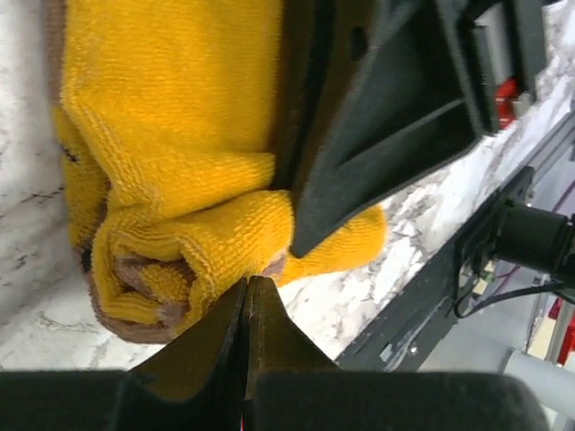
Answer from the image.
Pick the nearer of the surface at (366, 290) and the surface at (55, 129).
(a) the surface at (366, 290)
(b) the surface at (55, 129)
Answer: b
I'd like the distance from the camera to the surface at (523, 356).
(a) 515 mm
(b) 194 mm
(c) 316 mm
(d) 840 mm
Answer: d
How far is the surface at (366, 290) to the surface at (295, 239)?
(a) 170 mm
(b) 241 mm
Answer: a
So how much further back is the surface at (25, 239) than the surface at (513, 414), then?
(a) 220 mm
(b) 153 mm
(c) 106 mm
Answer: c
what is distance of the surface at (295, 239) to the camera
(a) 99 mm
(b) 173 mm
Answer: b
